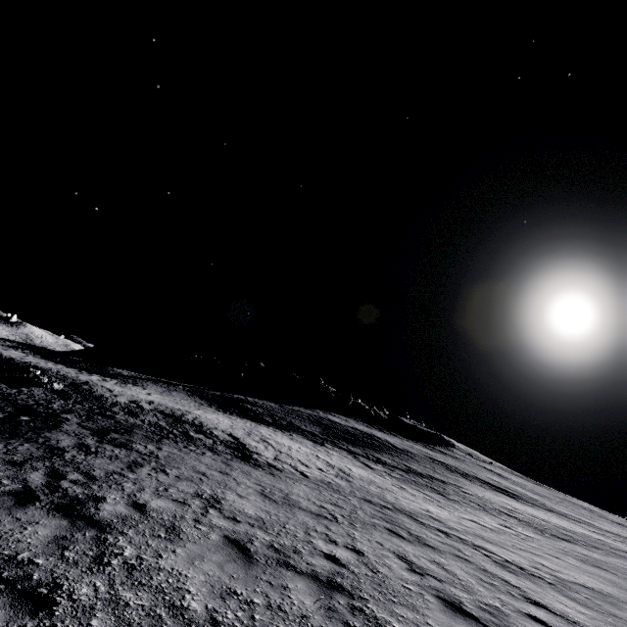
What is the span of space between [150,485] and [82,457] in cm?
285

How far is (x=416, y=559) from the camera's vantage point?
7.62 metres

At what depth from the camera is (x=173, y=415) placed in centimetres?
2231

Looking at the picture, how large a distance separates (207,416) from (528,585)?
74.1 ft

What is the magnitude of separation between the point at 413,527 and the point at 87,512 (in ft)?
32.9

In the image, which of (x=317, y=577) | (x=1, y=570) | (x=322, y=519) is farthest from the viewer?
(x=322, y=519)

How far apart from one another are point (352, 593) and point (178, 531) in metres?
3.24

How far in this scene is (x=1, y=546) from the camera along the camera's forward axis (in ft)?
13.8

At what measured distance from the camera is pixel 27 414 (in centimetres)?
1335

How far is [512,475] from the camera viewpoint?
66312 mm

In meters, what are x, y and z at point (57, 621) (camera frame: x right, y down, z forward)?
(-2.59, 3.12, 3.17)

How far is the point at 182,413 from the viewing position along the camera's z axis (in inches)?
939

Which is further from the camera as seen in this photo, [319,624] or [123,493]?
[123,493]

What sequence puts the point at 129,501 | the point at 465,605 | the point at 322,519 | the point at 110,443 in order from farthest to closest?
the point at 110,443 → the point at 322,519 → the point at 129,501 → the point at 465,605

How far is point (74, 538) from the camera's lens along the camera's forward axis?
15.8 feet

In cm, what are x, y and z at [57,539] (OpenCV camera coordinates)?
(-381, 336, 467)

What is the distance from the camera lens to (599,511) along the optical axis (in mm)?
59312

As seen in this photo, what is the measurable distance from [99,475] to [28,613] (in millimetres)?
5413

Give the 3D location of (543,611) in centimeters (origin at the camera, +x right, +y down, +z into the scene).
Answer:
(482, 626, 658)

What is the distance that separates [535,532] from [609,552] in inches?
216

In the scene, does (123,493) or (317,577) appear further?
(123,493)

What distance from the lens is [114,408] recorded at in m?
19.8

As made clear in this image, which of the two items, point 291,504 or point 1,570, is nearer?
point 1,570
